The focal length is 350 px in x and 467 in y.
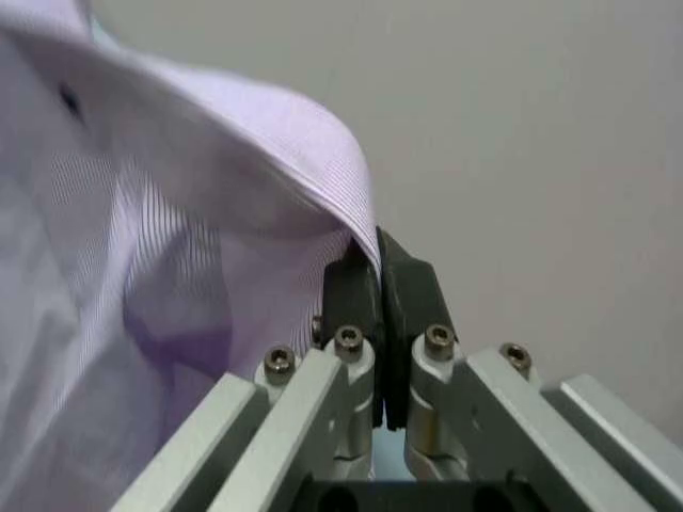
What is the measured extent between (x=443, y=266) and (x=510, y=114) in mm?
225

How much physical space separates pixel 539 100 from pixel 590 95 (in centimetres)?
6.8

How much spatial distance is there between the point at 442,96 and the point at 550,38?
0.172m

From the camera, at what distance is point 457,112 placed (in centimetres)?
61.3

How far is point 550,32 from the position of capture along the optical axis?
53.7cm

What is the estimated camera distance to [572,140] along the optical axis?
53.7cm

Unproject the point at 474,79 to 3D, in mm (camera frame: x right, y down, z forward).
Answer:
(235, -232, 594)

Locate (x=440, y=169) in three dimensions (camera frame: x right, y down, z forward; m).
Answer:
(0.187, -0.124, 0.637)

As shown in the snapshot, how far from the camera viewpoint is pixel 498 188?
0.596m

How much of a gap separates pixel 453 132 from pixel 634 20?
266 millimetres

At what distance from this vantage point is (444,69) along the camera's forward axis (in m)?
0.615

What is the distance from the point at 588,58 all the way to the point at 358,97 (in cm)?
38.2

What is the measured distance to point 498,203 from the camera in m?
0.598

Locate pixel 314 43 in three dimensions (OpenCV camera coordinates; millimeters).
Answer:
(-50, -337, 721)

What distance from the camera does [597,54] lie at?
512 mm

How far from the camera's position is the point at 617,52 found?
499mm

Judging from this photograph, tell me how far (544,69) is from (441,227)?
9.80 inches

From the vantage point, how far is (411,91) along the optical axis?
0.646 m
